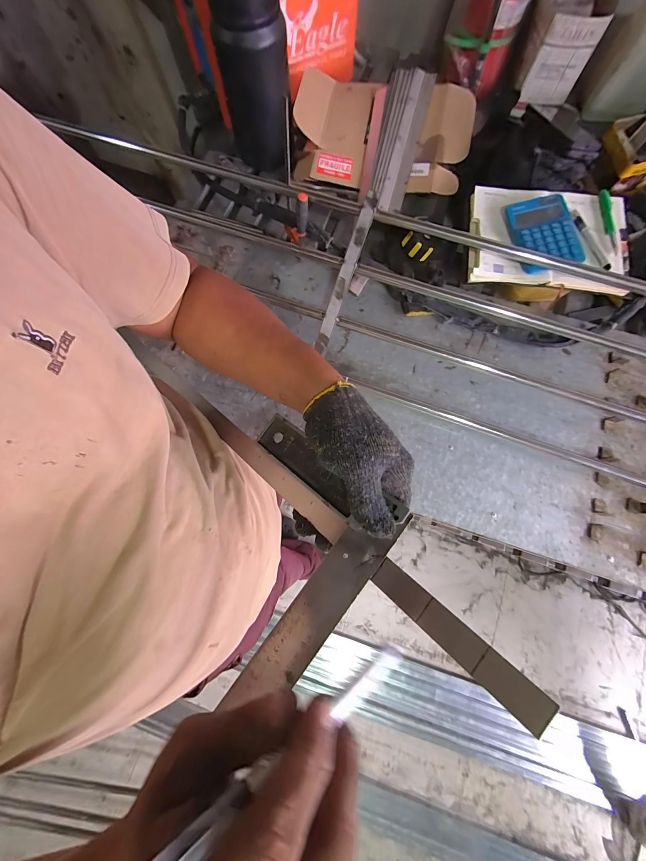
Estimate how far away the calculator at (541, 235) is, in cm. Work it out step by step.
Opposite edges: (527, 199), (546, 270)
Real span ≈ 13.3 cm
Span in pixels = sqrt((546 - 527)^2 + (270 - 199)^2) = 73 px
Focal length ≈ 300 px
Depth = focal length * real span / span in pixels = 300 * 13.3 / 73 = 54.7 cm
